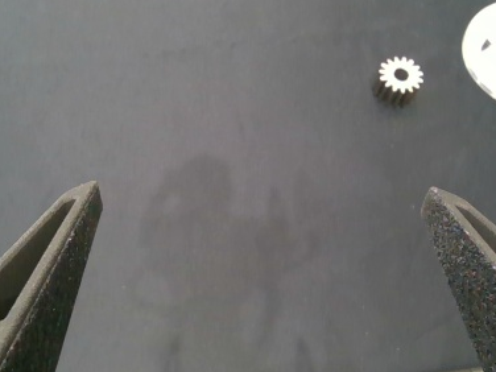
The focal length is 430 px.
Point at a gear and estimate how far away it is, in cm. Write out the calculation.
Position in the image: (401, 74)
Edges: (389, 101), (407, 60)
Span in the image = √((407 − 389)² + (101 − 60)²) = 45 px
Actual span ≈ 4.4 cm
Depth = focal length × actual span ÷ span in the image = 430 × 4.4 ÷ 45 = 42.0 cm
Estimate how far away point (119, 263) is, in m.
0.384
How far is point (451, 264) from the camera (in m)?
0.112
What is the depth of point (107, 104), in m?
0.437
